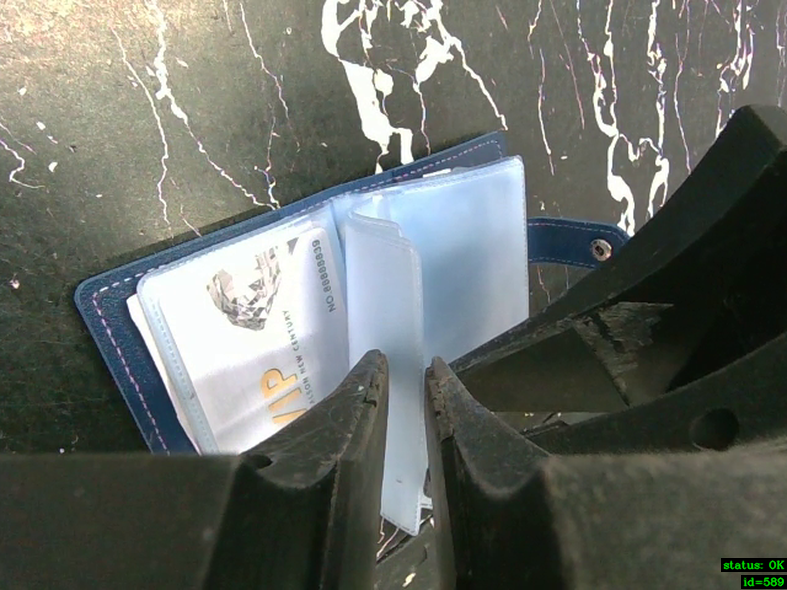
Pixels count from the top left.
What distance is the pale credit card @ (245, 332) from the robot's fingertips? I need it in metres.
0.047m
